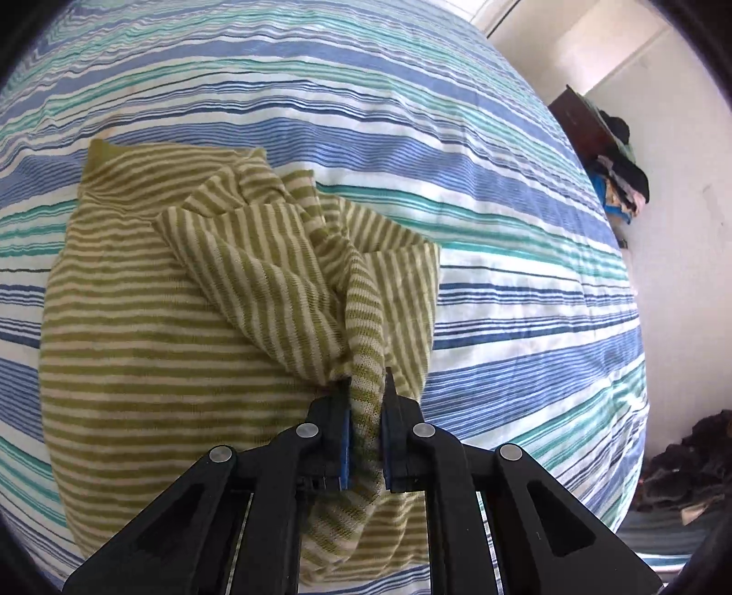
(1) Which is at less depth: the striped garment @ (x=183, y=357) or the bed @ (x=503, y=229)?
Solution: The striped garment, by the look of it.
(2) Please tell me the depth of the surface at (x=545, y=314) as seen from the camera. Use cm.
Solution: The surface at (x=545, y=314) sits about 24.7 centimetres away.
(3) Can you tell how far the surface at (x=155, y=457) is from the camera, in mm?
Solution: Its depth is about 109 millimetres.
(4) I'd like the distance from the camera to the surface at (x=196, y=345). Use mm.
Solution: It's 134 millimetres away.
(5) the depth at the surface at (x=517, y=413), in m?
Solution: About 0.203 metres from the camera.
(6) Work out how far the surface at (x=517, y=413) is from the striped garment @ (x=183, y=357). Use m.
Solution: It comes to 0.251 metres.
